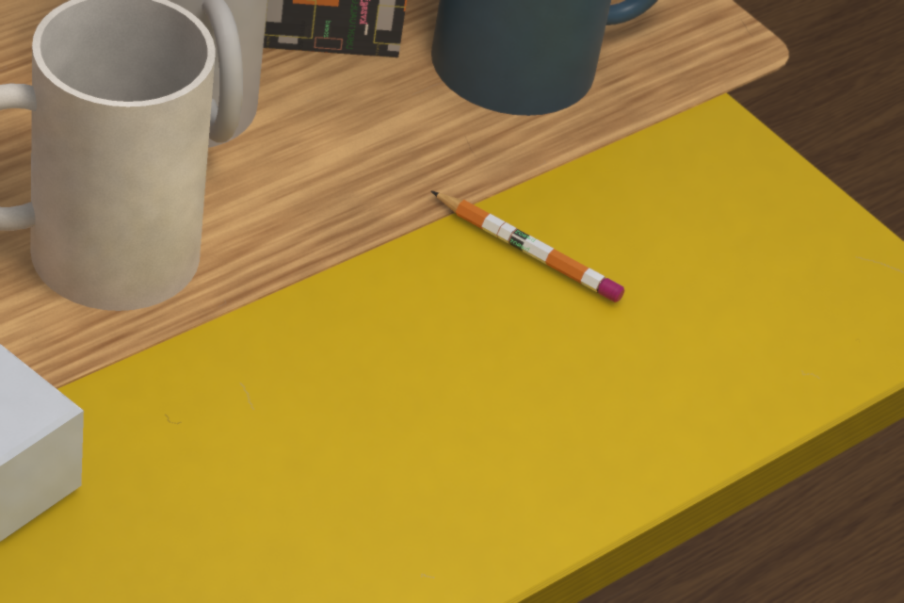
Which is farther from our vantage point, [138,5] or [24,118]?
[24,118]

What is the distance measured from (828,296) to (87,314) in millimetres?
328

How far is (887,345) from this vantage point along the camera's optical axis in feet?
3.49

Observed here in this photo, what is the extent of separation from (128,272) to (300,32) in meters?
0.19

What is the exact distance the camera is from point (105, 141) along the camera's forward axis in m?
0.95

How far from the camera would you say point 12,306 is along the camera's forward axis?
3.319 feet

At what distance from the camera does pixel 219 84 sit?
1.03m

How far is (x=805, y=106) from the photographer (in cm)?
237.1

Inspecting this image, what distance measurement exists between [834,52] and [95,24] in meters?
1.55

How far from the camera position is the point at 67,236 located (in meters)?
0.99

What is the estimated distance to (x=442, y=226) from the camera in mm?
1082

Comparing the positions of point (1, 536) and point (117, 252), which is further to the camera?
point (117, 252)

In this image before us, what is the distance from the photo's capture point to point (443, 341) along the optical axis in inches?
40.60

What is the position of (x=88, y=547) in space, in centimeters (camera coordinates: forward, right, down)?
(92.8, -13.9, 9.4)

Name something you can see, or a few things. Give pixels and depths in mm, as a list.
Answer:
- pencil (534, 247): 1068 mm

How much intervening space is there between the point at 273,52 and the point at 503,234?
160 millimetres

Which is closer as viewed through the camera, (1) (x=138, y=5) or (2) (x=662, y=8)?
(1) (x=138, y=5)

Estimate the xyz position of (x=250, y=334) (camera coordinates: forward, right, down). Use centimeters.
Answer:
(101.9, -8.5, 1.4)
